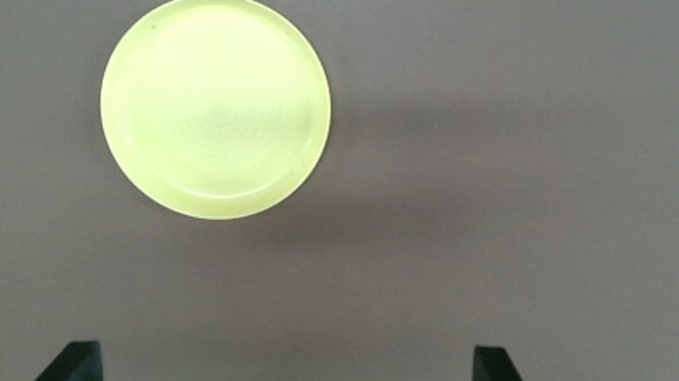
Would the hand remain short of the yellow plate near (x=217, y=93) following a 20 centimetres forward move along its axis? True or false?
true
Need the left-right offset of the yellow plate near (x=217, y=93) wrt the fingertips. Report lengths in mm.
83 millimetres left
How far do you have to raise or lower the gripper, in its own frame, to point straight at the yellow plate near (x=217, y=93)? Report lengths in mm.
47 millimetres up
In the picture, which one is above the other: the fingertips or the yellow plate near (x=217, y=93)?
the yellow plate near (x=217, y=93)
